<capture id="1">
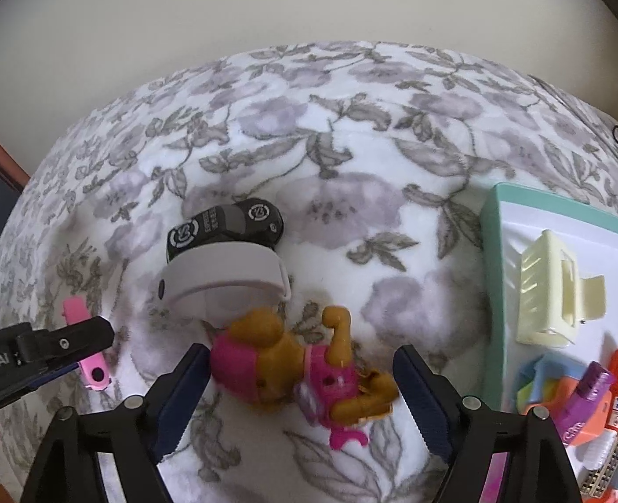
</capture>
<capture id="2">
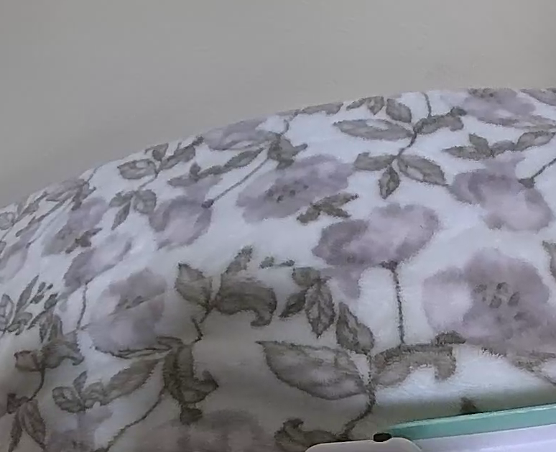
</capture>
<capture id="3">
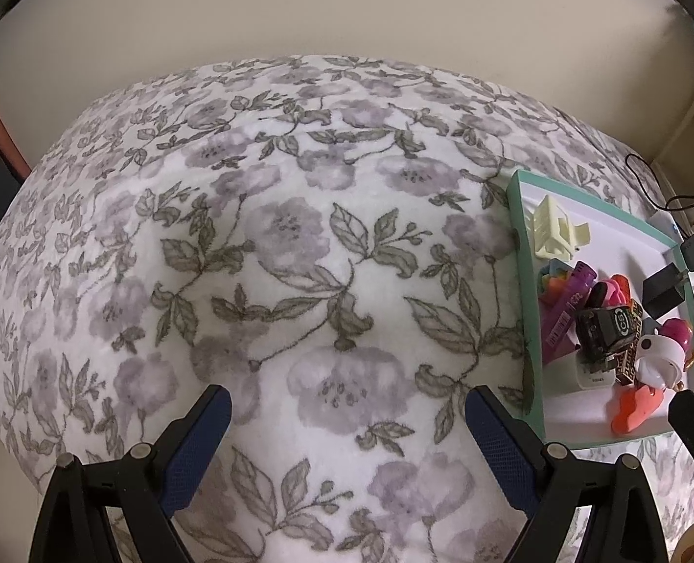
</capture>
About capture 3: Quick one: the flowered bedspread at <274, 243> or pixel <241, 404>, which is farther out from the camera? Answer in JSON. {"value": "flowered bedspread at <274, 243>"}
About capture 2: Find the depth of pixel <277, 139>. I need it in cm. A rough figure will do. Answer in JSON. {"value_cm": 35}
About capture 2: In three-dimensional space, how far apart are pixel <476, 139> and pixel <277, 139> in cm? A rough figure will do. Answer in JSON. {"value_cm": 15}
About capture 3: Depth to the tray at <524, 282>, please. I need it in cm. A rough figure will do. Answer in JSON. {"value_cm": 20}
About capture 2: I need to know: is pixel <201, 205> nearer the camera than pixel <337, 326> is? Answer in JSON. {"value": false}
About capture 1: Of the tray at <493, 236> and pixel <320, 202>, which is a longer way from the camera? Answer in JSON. {"value": "pixel <320, 202>"}
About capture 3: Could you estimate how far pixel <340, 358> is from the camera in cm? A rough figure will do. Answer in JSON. {"value_cm": 19}
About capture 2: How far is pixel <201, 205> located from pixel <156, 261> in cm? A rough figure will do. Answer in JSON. {"value_cm": 5}
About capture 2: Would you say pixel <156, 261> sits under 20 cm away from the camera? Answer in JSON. {"value": false}
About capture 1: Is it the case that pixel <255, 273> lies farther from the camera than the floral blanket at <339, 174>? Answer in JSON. {"value": false}
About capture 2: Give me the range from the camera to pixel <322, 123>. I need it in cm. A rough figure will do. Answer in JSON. {"value_cm": 35}
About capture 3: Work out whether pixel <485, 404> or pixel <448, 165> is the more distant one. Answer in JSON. {"value": "pixel <448, 165>"}
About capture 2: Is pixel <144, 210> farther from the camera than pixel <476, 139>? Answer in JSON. {"value": true}
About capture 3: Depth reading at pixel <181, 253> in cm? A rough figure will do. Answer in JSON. {"value_cm": 23}
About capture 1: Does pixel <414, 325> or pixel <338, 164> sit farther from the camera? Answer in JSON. {"value": "pixel <338, 164>"}
